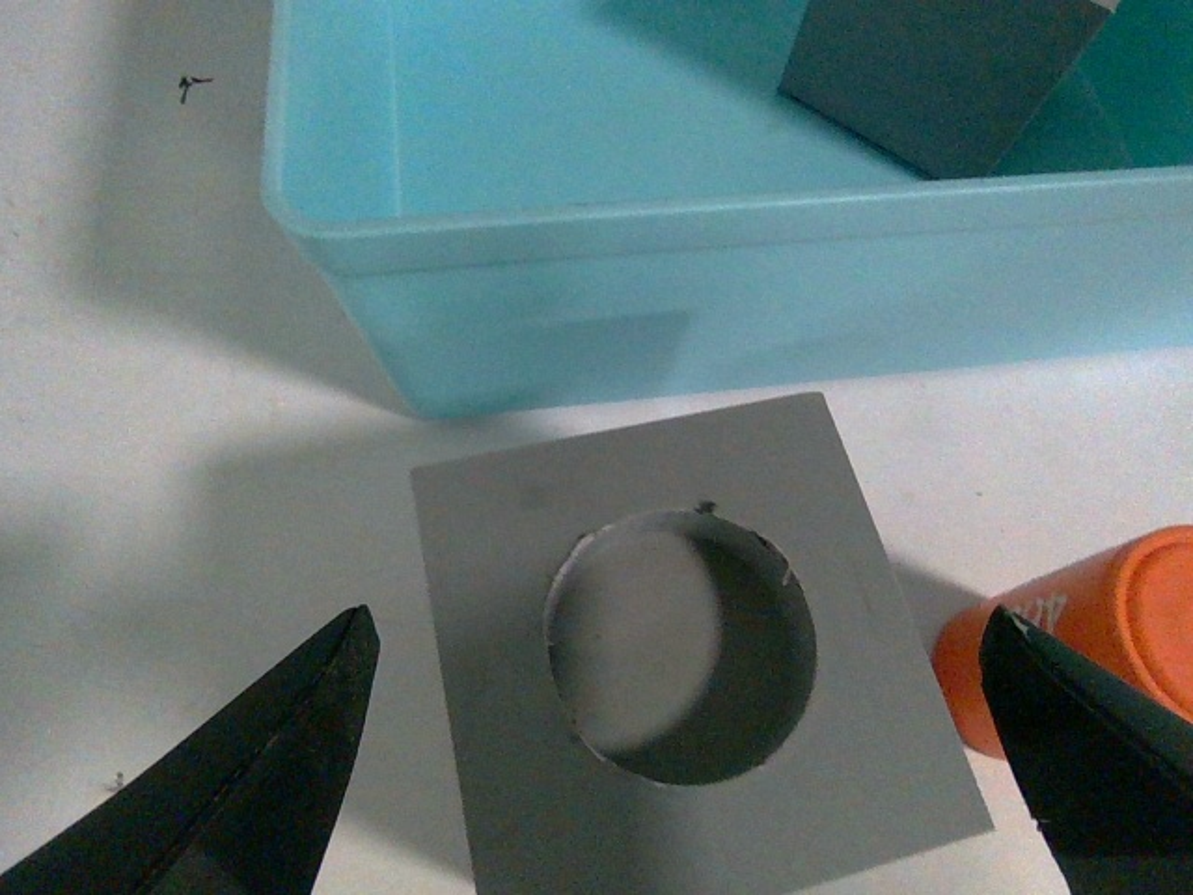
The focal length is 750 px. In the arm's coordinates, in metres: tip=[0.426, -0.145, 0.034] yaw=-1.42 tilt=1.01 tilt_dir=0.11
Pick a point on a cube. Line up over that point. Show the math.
Cube: pixel (683, 644)
Where the gripper would land: (623, 678)
Offset right in the picture ≈ 0.012 m
Offset up in the picture ≈ 0.007 m
Picture right, in the arm's axes = (cos(yaw), sin(yaw)) = (cos(-1.42), sin(-1.42)) = (0.150, -0.989)
Picture up, in the arm's axes = (-sin(yaw), cos(yaw)) = (0.989, 0.150)
Move = offset right × picture right + offset up × picture up = 0.012 × (0.150, -0.989) + 0.007 × (0.989, 0.150) = (0.009, -0.011) m
New position = tip + move = (0.426, -0.145) + (0.009, -0.011) = (0.435, -0.156) m
Length of the move = √(0.009² + (-0.011)²) = 0.014 m
Lined up before moving (within 0.02 m)? 0.014 < 0.02, so yes
